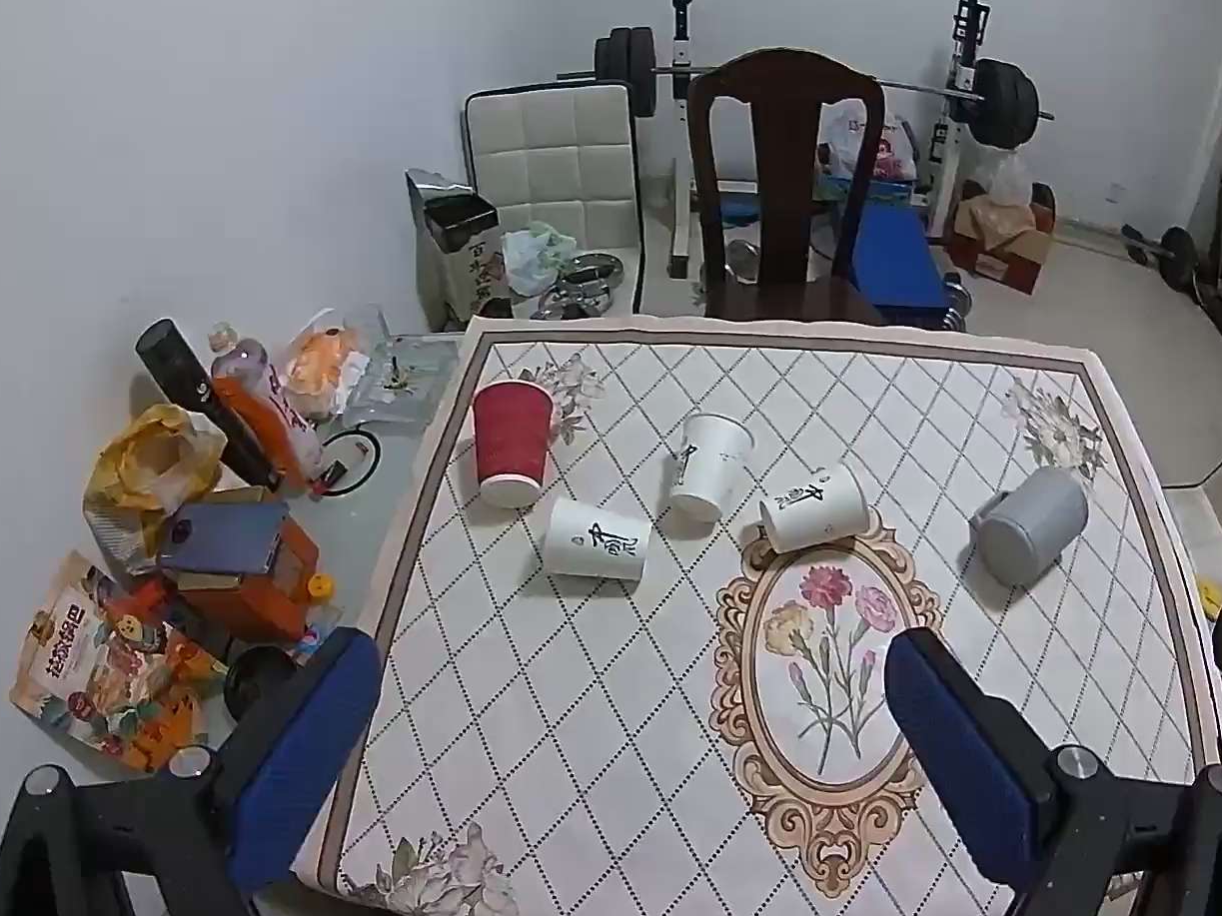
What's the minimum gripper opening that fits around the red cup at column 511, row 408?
About 2.8 inches.
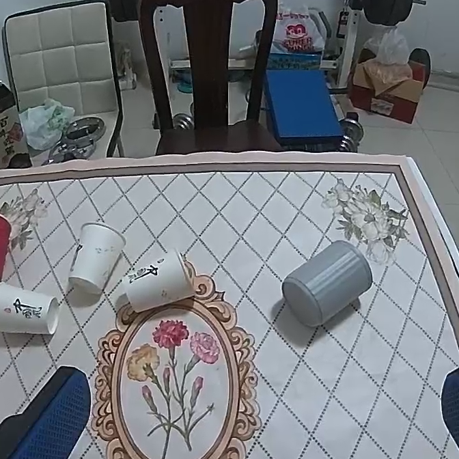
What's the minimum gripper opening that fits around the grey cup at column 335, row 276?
About 3.1 inches.
